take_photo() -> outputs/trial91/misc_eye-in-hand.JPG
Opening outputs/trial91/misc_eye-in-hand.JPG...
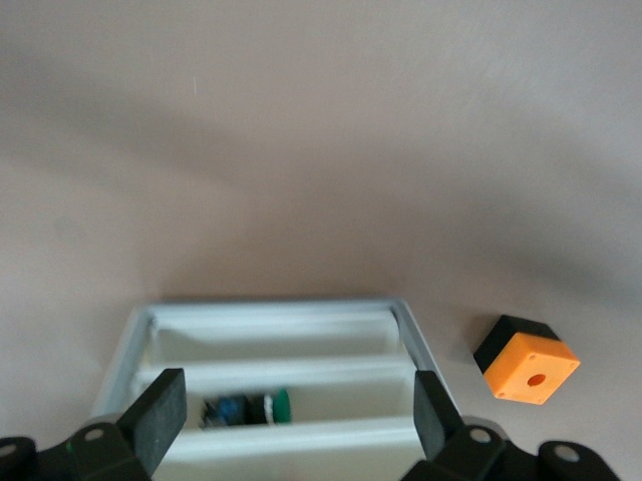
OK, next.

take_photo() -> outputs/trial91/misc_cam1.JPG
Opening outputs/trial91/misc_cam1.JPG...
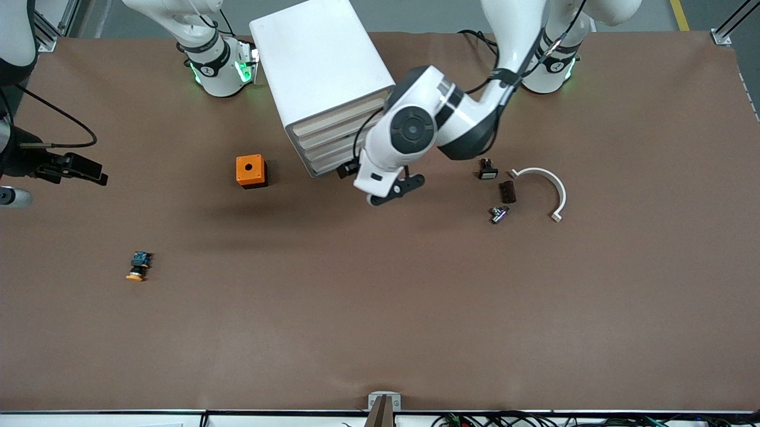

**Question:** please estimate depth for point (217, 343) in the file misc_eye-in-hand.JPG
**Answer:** 41.7 cm

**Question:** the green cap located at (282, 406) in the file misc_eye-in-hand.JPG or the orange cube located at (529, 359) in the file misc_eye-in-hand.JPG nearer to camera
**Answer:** the green cap

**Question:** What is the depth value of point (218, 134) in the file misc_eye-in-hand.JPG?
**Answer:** 32.7 cm

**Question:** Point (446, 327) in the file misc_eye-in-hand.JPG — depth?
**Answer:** 47.2 cm

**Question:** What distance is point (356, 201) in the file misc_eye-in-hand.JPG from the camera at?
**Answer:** 37.3 cm

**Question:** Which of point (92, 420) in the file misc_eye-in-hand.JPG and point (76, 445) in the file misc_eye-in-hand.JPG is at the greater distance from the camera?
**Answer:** point (92, 420) in the file misc_eye-in-hand.JPG

